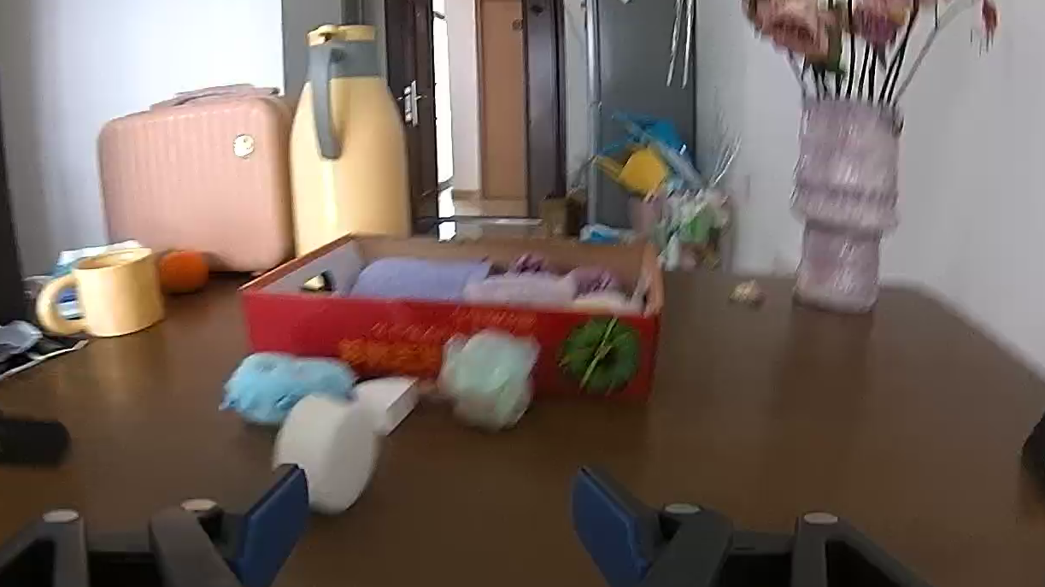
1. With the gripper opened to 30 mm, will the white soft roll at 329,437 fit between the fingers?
nope
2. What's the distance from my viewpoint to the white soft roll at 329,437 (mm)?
308
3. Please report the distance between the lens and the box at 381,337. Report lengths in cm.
46.6
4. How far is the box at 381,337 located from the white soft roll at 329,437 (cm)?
16.6
